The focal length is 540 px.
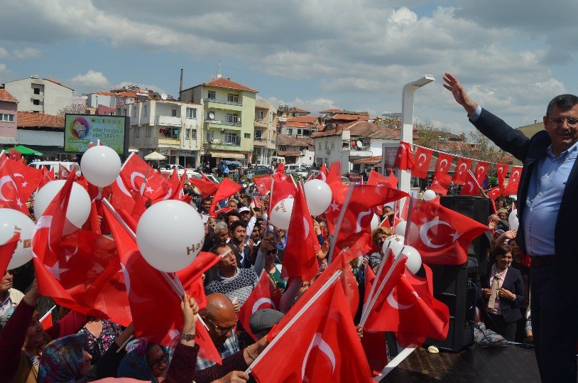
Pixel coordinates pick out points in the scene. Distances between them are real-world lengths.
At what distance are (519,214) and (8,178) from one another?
712 centimetres

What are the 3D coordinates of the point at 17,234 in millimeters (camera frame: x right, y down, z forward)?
(-1798, 286, 3609)

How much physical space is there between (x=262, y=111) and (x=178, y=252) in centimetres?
7759

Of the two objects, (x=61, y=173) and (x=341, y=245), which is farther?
(x=61, y=173)

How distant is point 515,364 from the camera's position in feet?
16.1

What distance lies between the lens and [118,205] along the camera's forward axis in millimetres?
8279

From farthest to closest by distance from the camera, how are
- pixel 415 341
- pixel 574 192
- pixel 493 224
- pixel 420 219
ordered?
pixel 493 224
pixel 420 219
pixel 415 341
pixel 574 192

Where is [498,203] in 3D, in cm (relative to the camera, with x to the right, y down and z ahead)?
(733, 42, 1857)

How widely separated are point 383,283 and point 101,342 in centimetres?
215

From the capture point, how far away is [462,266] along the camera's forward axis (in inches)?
210

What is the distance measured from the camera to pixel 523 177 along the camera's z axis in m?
3.38

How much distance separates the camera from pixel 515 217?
34.6 feet

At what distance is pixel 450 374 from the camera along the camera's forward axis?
4711 millimetres

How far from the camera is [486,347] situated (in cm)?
545

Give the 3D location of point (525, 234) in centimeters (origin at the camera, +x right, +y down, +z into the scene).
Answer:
(150, 27, 336)

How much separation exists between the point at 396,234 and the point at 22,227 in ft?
14.6

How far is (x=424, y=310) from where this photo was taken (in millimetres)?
4360

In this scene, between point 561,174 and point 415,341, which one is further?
point 415,341

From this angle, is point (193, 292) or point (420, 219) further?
point (420, 219)

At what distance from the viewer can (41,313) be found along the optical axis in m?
5.23

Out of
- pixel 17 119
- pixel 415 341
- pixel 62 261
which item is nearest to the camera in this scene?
pixel 62 261

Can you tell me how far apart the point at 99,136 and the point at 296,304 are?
146 ft

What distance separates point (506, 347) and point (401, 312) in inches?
71.7
